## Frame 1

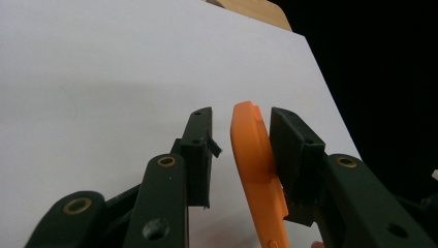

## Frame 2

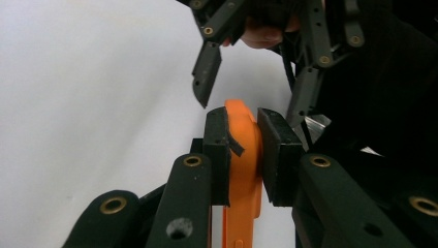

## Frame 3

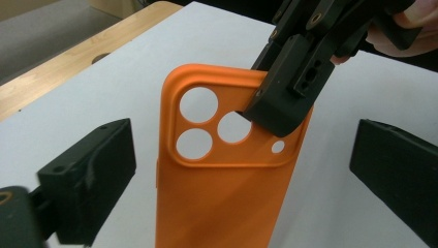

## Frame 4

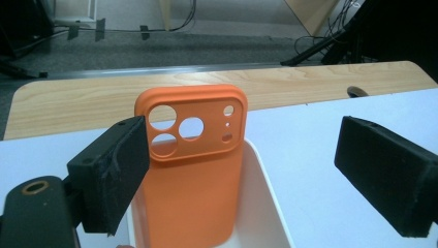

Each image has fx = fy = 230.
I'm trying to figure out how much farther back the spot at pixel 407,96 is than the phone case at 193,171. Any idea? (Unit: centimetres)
26.5 cm
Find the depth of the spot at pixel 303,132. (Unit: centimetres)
32.5 cm
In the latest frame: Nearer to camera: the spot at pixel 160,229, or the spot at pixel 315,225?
the spot at pixel 160,229
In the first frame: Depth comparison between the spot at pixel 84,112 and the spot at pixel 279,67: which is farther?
the spot at pixel 279,67
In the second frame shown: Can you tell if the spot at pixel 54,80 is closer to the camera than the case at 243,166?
nope
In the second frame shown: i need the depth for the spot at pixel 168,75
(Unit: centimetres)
33.3 cm
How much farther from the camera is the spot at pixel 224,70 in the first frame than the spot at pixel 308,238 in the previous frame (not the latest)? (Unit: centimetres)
8.8 cm
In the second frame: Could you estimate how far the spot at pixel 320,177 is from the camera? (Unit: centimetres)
6.5 cm
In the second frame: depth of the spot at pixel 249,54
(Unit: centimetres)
44.2 cm
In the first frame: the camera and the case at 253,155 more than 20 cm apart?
nope
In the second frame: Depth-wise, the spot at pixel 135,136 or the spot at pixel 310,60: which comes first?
the spot at pixel 310,60
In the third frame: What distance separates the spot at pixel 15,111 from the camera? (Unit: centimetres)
31.9 cm
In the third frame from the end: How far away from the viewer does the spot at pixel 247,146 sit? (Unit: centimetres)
9.5 cm
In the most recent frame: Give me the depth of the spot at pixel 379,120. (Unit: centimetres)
37.2 cm
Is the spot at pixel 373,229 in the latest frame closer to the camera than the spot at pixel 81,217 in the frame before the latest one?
nope
